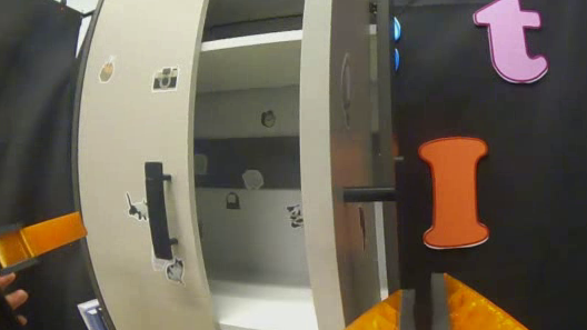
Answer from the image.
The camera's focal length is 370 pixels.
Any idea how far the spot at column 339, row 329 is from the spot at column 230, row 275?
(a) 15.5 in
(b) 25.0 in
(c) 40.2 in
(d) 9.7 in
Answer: b
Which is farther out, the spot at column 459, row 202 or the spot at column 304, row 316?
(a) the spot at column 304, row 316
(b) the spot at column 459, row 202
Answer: b
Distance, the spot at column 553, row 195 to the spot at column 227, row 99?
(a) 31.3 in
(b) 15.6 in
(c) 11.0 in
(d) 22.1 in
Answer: a
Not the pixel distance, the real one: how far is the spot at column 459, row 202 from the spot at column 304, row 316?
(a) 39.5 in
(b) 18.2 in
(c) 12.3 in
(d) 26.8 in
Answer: b
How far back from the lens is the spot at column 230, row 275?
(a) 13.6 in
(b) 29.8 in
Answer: b
